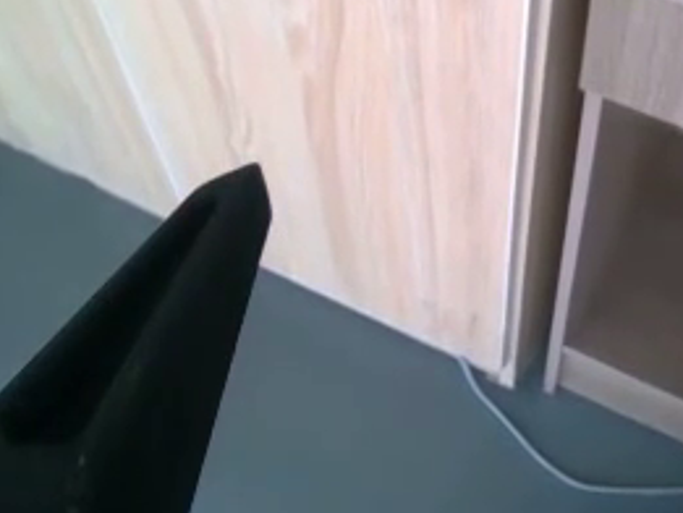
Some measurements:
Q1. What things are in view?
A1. A black gripper finger, light wood-grain panels, an open wooden cabinet, a pale cable and a floor are in view.

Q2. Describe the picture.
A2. A black, pointed gripper finger reaches over a plain dark floor towards light wood-grain furniture, with a thin cable running out from beneath it.

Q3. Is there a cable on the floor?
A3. Yes, a thin pale cable lies on the floor.

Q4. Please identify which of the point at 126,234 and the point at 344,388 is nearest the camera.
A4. The point at 344,388.

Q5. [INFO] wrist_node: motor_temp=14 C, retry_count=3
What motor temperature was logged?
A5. The logged motor temperature was 14 C.

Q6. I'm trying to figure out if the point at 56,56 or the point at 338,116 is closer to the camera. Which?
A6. The point at 338,116.

